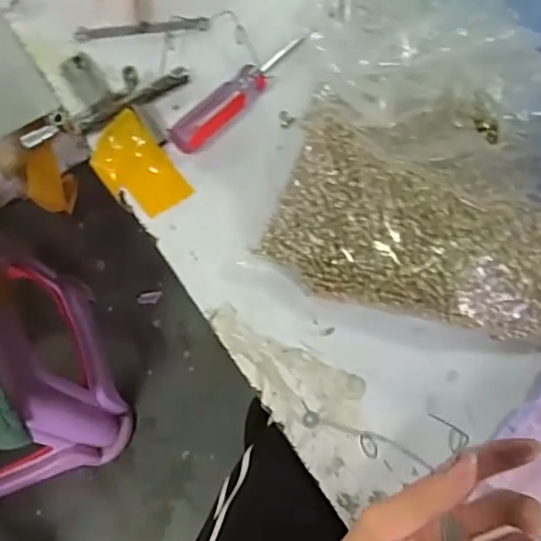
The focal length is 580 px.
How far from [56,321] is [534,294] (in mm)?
950

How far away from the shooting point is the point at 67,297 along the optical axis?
101.5 cm

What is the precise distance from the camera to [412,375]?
0.426 metres

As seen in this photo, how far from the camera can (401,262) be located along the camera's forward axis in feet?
1.296

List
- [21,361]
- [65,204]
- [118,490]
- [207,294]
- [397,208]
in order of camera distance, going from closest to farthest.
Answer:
[397,208] < [207,294] < [21,361] < [118,490] < [65,204]

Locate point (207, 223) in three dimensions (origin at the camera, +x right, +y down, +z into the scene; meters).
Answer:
(-0.050, -0.037, 0.466)

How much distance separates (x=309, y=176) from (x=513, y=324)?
0.177m

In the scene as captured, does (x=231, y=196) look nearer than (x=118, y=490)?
Yes

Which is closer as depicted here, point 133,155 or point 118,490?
point 133,155

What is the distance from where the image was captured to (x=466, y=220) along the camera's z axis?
396mm

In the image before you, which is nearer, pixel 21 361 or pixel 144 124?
pixel 144 124

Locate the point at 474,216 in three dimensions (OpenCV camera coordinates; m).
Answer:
(0.139, -0.036, 0.397)

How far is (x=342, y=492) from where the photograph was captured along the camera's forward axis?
0.397m

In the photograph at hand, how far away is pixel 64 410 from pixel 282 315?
67.5 centimetres

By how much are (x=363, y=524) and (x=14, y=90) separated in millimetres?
787

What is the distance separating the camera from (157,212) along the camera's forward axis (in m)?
0.469

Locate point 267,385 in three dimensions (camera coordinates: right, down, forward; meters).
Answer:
(-0.002, 0.084, 0.422)

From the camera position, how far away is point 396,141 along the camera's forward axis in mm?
422

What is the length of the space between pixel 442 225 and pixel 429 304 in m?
0.055

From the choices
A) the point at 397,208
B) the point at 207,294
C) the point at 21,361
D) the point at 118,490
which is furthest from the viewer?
the point at 118,490

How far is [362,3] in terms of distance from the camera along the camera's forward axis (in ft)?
1.600

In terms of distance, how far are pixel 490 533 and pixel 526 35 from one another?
33.3 centimetres

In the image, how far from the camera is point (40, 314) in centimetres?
112.2
